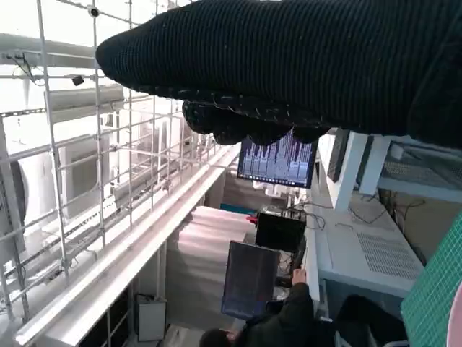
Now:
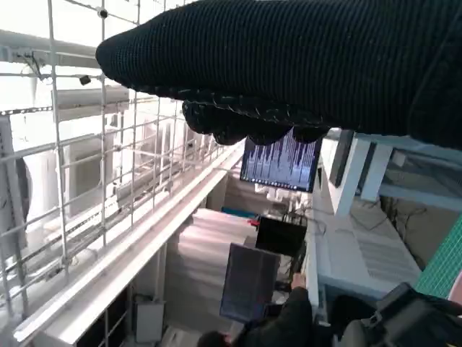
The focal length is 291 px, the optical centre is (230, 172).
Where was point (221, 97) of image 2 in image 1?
on the gripper
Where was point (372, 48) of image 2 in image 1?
on the gripper
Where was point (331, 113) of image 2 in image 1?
on the gripper
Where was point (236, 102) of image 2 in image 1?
on the gripper
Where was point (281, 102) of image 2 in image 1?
on the gripper
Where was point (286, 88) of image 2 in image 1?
on the gripper
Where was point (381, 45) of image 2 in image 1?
on the gripper
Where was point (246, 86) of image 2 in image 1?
on the gripper
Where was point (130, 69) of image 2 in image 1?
on the gripper
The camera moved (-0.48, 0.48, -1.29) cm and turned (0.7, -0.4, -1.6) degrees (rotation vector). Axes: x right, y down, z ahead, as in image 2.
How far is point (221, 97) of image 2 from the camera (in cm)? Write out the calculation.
In image 1: it moves with the camera, so can't triangulate
Depth ≈ 6.8 cm
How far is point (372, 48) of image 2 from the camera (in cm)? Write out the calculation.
In image 1: it moves with the camera, so can't triangulate
Depth ≈ 5.4 cm
